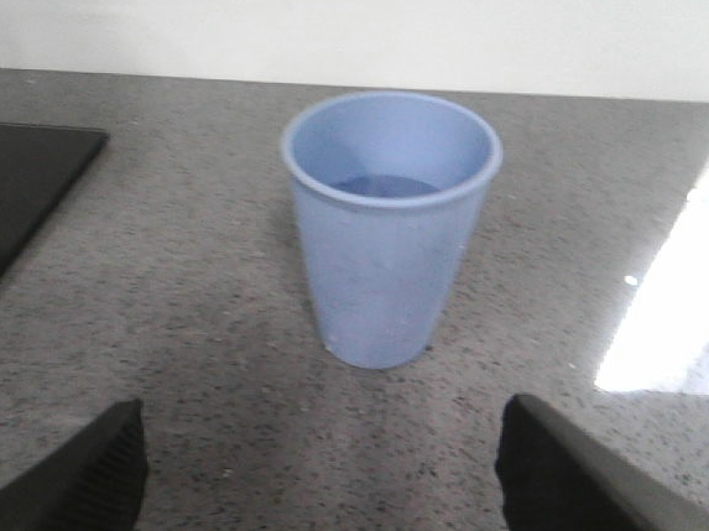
Longest side of the light-blue ribbed cup @ (392, 168) — how long?
~11.2 centimetres
distance camera the light-blue ribbed cup @ (392, 168)
~27.8 centimetres
how wide the light-blue ribbed cup @ (392, 168) is?
~7.1 centimetres
